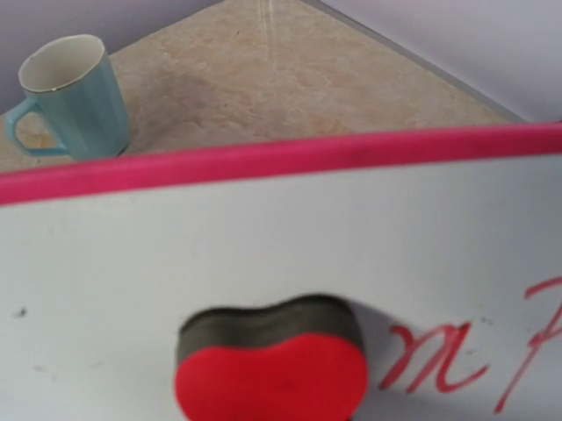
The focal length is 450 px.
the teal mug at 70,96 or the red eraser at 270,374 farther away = teal mug
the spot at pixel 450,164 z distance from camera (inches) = 3.1
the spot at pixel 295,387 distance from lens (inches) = 3.1
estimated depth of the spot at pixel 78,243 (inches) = 3.3
